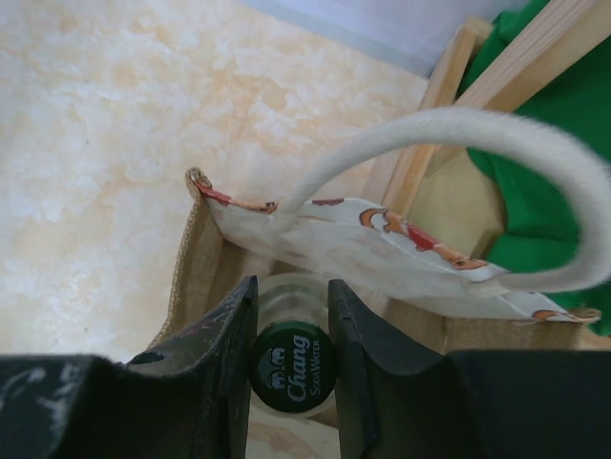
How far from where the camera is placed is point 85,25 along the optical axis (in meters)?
0.34

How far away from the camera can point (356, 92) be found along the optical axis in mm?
364

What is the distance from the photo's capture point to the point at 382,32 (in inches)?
15.05

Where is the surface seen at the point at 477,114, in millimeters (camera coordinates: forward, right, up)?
(90, 42, 29)

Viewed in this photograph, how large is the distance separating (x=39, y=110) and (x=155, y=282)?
0.604ft

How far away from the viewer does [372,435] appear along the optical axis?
64 mm

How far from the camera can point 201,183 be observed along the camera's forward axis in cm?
17.7

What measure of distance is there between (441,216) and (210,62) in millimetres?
260

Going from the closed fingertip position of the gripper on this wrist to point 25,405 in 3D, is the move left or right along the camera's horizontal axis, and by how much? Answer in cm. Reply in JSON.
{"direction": "left", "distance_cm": 2.0}

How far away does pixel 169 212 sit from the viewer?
12.65 inches

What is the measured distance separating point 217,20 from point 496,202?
1.050ft

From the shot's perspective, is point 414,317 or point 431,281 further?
point 414,317

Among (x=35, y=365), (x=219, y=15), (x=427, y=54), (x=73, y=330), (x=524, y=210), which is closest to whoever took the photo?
(x=35, y=365)

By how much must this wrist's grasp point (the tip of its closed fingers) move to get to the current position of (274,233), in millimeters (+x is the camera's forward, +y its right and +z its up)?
(85, -16, 19)

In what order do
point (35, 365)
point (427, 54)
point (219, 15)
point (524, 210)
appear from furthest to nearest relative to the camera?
point (427, 54), point (219, 15), point (524, 210), point (35, 365)

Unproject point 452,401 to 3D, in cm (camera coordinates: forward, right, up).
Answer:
(3.3, 1.3, -1.5)

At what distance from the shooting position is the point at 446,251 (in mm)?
188

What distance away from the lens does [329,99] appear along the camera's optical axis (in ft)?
1.18

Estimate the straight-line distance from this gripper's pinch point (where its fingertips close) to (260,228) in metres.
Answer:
0.08

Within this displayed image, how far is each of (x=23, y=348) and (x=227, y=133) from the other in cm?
24.0

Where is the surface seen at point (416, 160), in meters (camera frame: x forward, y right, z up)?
(0.300, 0.090, 0.058)

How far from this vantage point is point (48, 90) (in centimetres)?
32.8

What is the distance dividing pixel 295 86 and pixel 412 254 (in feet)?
0.73

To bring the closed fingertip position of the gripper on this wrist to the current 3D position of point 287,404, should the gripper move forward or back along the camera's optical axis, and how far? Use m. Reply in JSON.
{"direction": "back", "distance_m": 0.043}

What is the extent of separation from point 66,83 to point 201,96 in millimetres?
119

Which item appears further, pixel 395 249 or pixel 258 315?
pixel 395 249

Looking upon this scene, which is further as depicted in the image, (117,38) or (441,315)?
(117,38)
